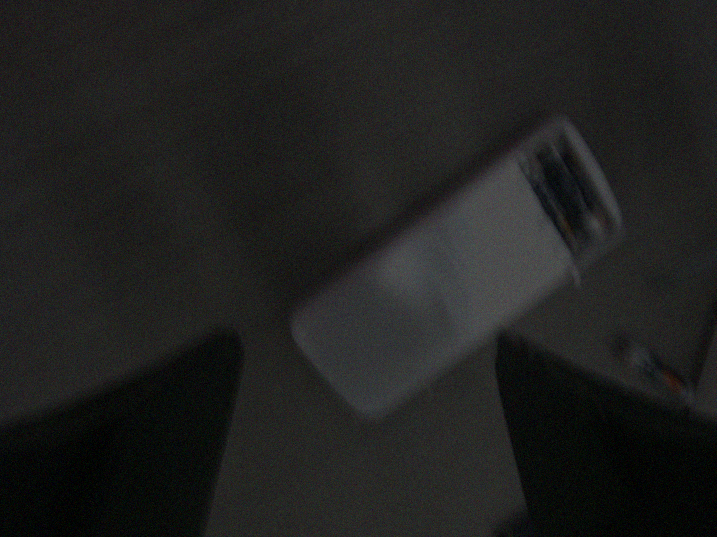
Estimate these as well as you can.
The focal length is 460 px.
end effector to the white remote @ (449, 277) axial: 0.04 metres
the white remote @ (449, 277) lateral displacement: Right 0.03 metres
